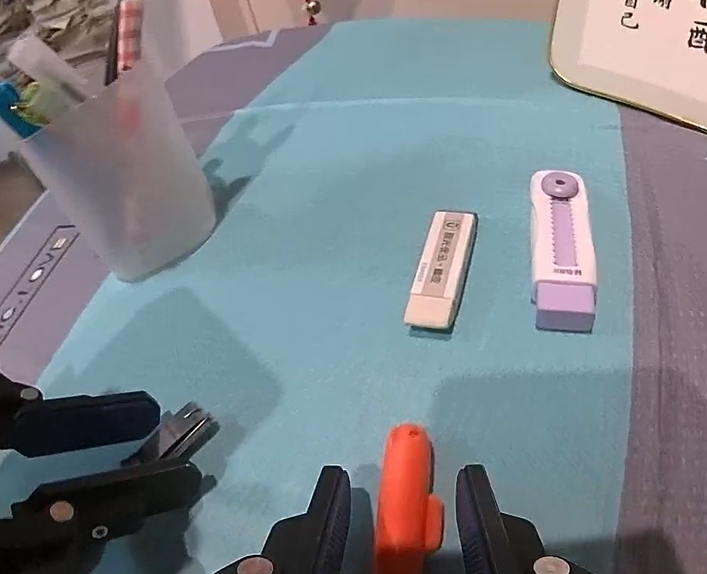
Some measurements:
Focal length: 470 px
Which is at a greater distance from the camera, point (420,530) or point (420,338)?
point (420,338)
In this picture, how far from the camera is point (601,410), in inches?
5.0
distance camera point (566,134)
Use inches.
8.9
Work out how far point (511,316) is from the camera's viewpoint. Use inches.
6.3
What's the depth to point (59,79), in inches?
5.8
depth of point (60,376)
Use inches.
7.7
